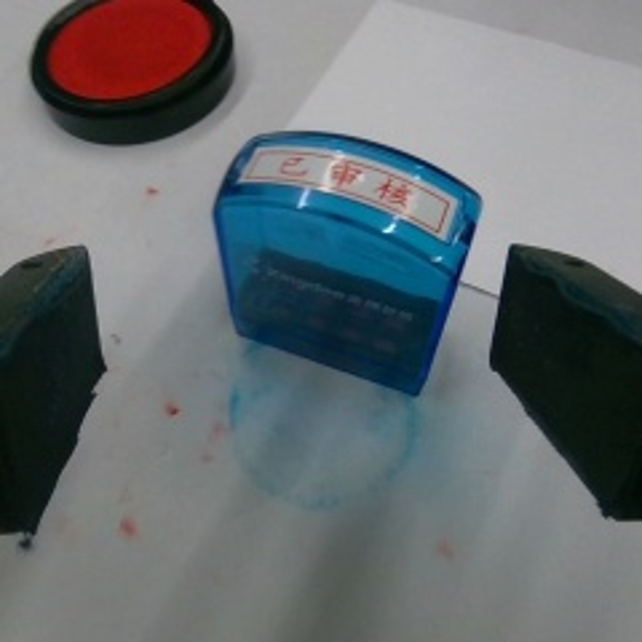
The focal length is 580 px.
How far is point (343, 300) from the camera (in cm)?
11.9
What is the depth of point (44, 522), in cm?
13.4
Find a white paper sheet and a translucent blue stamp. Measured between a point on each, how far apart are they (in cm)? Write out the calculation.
White paper sheet: at (635, 167), depth ≈ 17.2 cm
Translucent blue stamp: at (343, 220), depth ≈ 10.0 cm
Gap in the image plane ≈ 10.1 cm
Depth gap = 17.2 - 10.0 = 7.2 cm
Distance = √(gap in the image plane² + depth gap²) = √(10.1² + 7.2²) = 12.4 cm
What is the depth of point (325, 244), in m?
0.107
